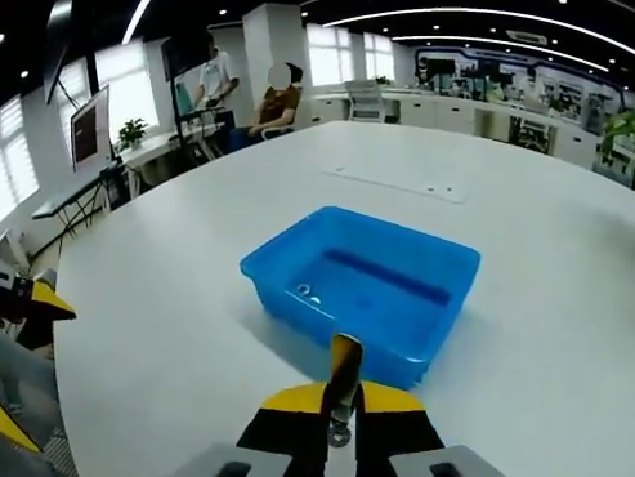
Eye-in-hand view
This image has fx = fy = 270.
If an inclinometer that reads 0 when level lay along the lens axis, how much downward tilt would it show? 32 degrees.
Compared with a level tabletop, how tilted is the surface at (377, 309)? 1 degree.
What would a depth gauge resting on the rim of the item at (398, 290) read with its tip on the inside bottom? 2.0 inches.
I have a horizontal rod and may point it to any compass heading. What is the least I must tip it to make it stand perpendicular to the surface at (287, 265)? 10 degrees.
